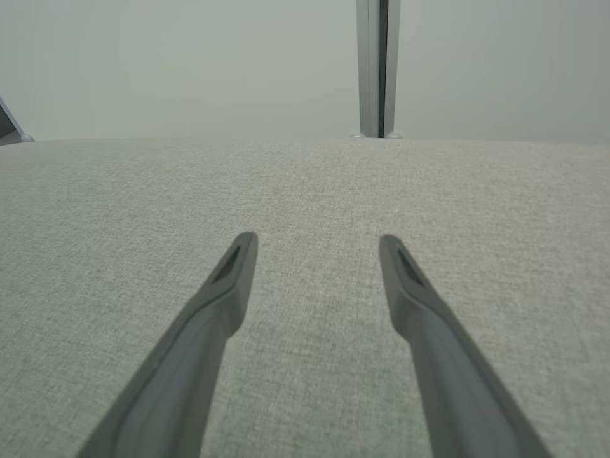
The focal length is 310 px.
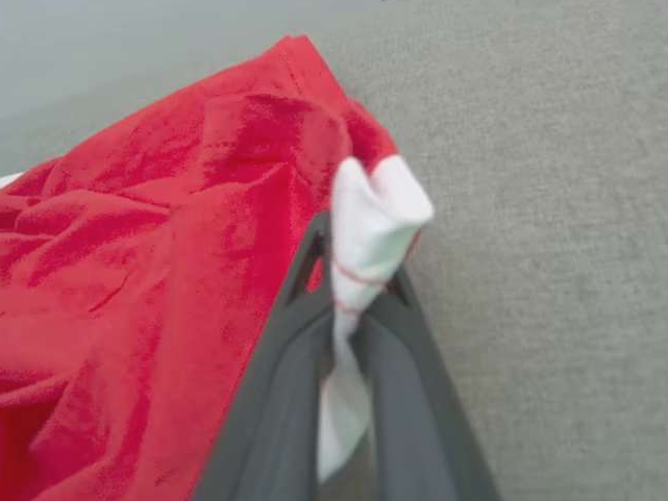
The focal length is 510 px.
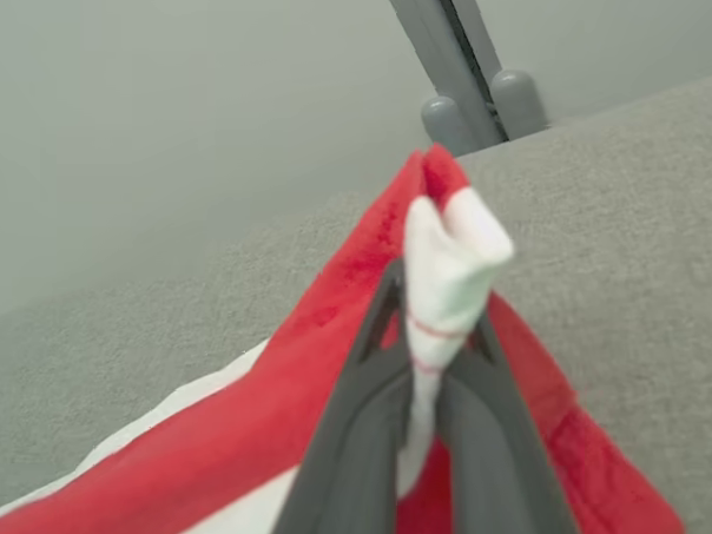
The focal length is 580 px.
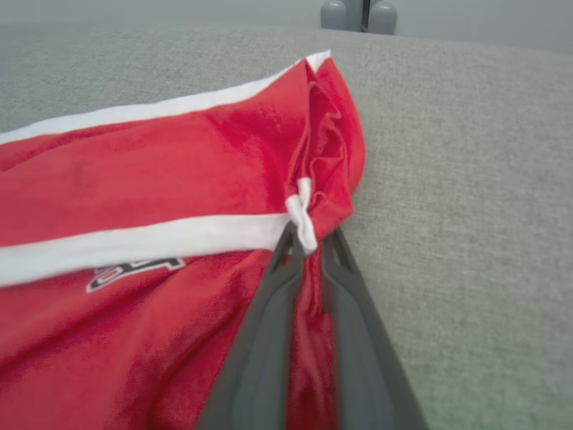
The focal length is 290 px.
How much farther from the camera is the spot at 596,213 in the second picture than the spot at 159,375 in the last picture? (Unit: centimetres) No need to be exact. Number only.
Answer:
7
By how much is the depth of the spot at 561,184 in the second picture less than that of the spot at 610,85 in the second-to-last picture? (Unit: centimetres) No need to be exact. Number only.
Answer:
31
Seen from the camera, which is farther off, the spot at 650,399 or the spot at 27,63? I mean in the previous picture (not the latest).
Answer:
spot at 27,63
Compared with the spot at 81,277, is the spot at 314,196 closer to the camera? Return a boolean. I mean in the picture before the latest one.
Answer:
True
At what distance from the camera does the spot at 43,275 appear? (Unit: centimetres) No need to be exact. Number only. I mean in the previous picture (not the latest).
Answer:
81
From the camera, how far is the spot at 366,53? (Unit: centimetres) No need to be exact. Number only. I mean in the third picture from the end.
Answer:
28
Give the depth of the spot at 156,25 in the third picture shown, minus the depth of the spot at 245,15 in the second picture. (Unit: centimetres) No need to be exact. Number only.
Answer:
-15
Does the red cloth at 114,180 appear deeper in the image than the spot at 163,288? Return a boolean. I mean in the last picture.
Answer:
True
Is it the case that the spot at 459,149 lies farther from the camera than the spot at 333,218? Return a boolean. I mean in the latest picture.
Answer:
True
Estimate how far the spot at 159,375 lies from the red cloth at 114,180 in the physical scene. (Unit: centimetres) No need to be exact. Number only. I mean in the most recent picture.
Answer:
7
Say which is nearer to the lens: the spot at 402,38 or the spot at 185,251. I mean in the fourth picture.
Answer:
spot at 185,251
